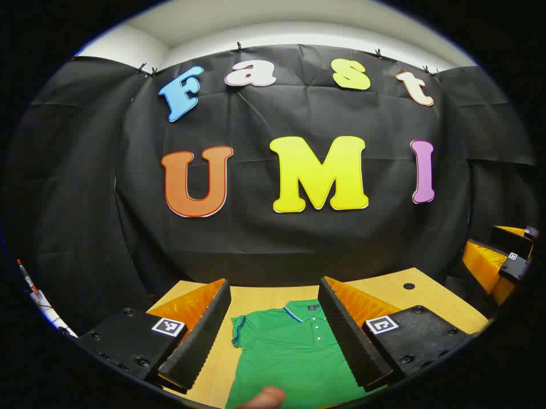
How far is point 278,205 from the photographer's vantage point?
2.056 feet

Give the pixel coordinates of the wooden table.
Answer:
(426, 295)

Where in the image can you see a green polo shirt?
(284, 352)

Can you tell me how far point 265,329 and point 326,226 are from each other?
0.44 metres

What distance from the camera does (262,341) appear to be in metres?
0.35

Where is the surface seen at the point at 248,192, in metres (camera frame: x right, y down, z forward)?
(-0.086, -0.047, 0.639)

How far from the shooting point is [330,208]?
24.18 inches

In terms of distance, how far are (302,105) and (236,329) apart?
89.4 cm

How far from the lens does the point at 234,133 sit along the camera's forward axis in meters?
0.64

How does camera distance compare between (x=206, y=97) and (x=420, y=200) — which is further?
(x=206, y=97)

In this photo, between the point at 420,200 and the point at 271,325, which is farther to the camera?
the point at 420,200

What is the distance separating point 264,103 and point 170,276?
938mm

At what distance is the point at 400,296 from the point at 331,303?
61.9 cm

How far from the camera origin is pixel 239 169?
64.3 cm

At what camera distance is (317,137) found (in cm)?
59.8

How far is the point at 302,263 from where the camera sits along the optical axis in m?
0.64

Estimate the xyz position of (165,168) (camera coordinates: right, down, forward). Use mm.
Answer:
(-439, -167, 640)

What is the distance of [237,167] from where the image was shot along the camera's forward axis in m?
0.64
